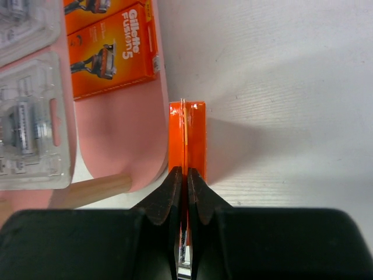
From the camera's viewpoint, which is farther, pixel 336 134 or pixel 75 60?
pixel 75 60

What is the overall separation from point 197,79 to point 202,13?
0.09 metres

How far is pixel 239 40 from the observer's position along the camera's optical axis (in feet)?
0.97

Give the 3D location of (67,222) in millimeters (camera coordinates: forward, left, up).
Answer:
(33, 17, -12)

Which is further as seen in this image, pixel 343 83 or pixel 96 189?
pixel 96 189

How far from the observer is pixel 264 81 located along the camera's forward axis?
11.24 inches

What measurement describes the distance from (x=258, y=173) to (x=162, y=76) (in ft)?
0.60

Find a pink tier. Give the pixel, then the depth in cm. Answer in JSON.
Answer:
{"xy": [117, 134], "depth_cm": 35.6}

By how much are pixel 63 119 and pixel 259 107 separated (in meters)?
0.22

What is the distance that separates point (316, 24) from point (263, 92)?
9.3cm

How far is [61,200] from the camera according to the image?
18.5 cm

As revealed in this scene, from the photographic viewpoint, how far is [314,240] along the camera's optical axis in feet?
0.10

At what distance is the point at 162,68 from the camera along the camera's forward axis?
324 mm

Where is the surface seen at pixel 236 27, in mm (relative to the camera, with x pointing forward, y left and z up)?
(298, -68, 147)

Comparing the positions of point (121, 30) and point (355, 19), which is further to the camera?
point (121, 30)

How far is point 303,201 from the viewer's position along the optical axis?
0.887 feet

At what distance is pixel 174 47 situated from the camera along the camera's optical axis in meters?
0.34

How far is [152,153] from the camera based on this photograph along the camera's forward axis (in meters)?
0.33
